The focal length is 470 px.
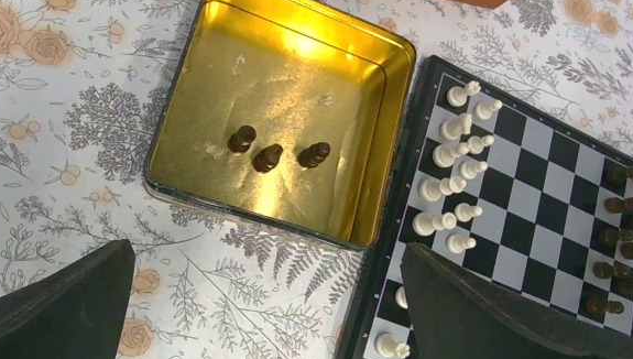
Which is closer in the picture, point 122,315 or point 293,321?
point 122,315

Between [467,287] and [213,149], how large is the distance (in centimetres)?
28.3

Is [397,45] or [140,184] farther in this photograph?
[397,45]

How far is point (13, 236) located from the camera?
304 mm

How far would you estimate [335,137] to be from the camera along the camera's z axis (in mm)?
399

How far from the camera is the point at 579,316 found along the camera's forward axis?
44.0 cm

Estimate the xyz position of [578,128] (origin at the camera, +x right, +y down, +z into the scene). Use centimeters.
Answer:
(26.4, -5.2, 50.3)

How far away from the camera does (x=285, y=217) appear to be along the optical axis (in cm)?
37.2

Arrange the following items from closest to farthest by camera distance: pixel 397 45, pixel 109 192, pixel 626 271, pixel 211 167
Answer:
1. pixel 109 192
2. pixel 211 167
3. pixel 397 45
4. pixel 626 271

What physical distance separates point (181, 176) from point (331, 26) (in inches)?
6.58

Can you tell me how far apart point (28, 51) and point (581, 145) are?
49.1cm

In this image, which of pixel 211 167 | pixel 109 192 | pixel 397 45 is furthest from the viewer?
pixel 397 45

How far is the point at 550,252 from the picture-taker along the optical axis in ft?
1.448

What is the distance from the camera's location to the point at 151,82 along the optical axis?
1.168ft

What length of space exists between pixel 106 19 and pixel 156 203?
0.147 meters

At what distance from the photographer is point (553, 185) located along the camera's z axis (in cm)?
45.5

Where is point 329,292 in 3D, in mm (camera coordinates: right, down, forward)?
(10, 90, 378)

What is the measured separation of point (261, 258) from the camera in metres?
0.363

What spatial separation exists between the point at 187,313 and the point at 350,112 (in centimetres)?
20.9

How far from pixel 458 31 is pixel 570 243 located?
0.736ft

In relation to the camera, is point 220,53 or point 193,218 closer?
point 193,218

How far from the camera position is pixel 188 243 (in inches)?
13.61

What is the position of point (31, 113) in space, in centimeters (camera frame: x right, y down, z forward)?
(-20.4, -4.7, 32.2)
